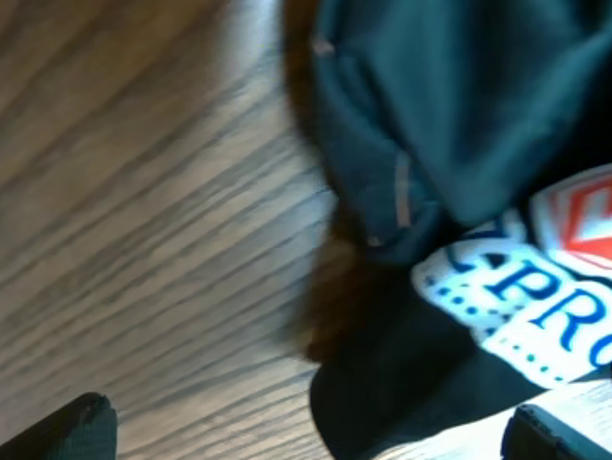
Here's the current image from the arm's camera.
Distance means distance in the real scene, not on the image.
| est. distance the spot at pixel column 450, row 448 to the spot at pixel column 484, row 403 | 7.9 centimeters |
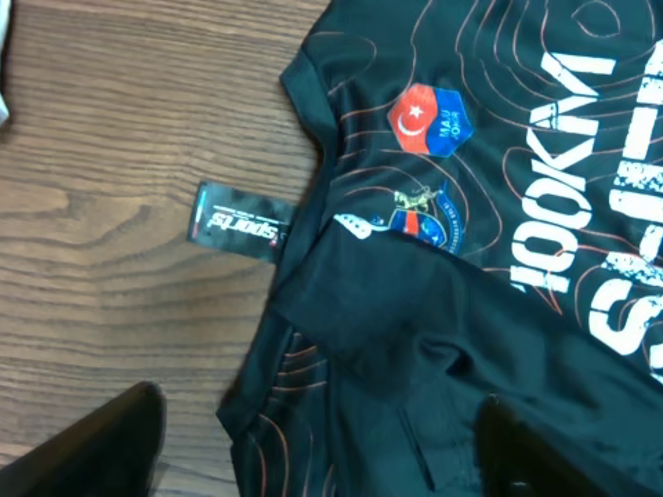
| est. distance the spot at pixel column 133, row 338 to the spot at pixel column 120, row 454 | 14.9 centimeters |
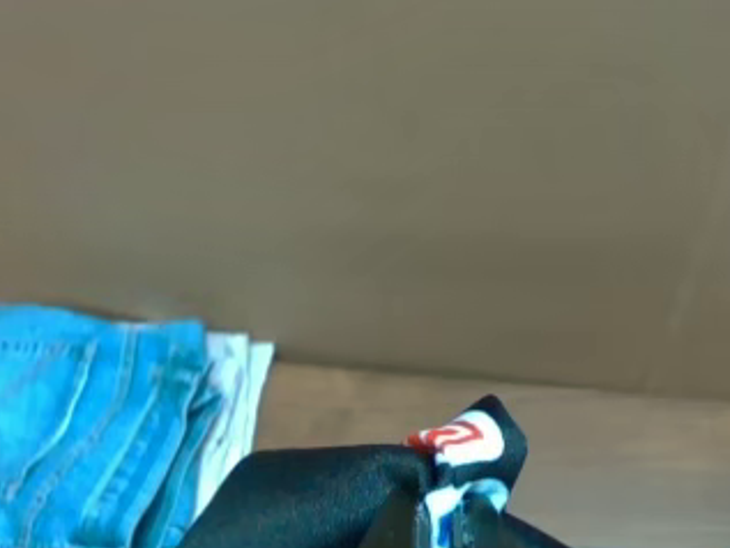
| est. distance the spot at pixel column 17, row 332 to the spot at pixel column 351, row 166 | 34.4 centimeters |
